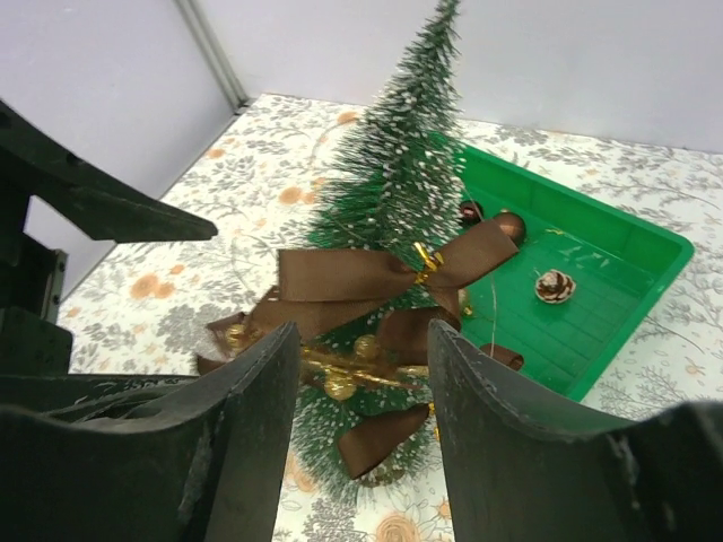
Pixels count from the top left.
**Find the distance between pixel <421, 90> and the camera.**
Along the camera's viewing axis, pixel <421, 90> is 17.3 cm out.

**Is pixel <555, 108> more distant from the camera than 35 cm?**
yep

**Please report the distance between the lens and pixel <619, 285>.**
In camera coordinates, pixel <619, 285> has a depth of 49.9 cm.

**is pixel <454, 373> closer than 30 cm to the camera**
yep

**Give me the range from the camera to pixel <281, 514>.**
The depth at pixel <281, 514> is 44.2 cm.

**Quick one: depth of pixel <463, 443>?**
The estimated depth of pixel <463, 443> from the camera is 9.8 cm.

